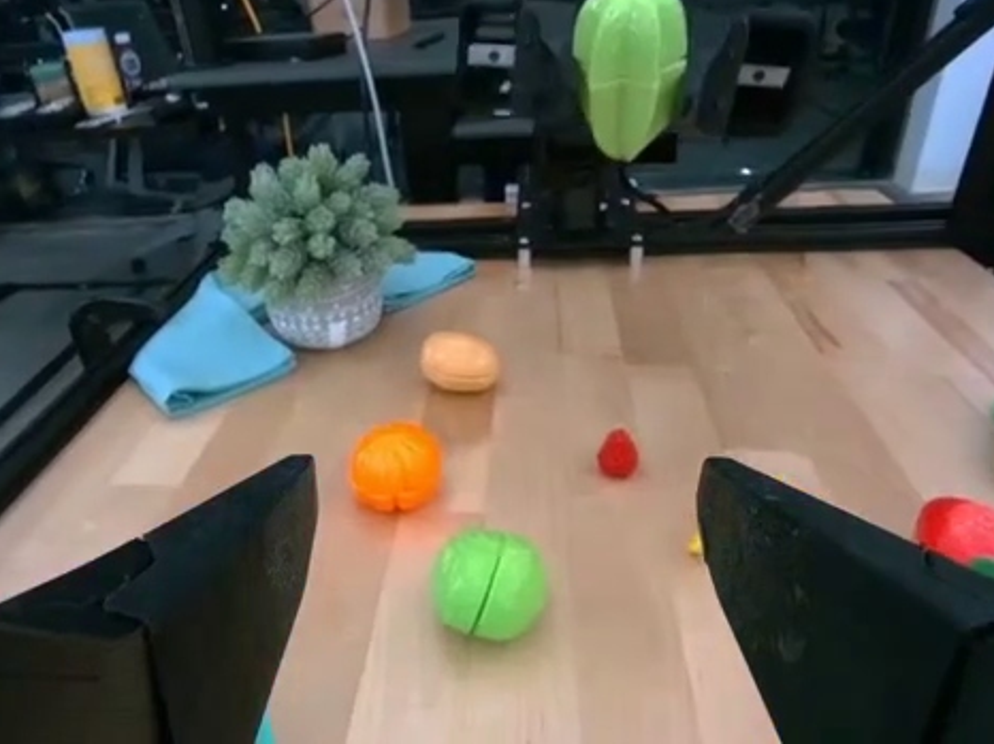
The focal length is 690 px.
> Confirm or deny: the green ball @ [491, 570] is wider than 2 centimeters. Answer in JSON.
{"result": true}
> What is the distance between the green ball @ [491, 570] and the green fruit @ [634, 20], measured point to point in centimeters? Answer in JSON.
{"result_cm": 24.6}
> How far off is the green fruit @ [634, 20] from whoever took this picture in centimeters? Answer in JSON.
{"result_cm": 29.9}
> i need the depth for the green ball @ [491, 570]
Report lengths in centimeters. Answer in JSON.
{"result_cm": 29.4}
